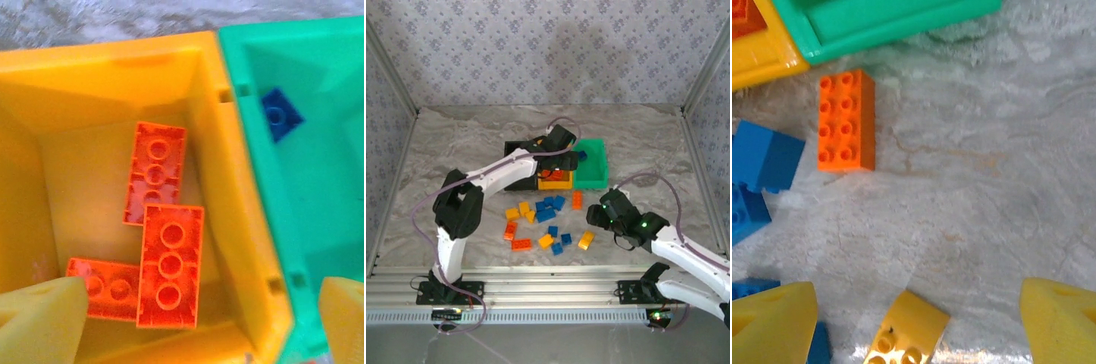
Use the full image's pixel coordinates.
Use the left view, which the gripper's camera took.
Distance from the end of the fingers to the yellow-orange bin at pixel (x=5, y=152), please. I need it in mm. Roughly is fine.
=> Around 115 millimeters to the yellow-orange bin at pixel (x=5, y=152).
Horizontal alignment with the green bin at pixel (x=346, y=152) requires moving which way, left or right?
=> I'm going with right.
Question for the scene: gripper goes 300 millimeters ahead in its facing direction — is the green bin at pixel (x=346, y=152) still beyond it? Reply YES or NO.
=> NO
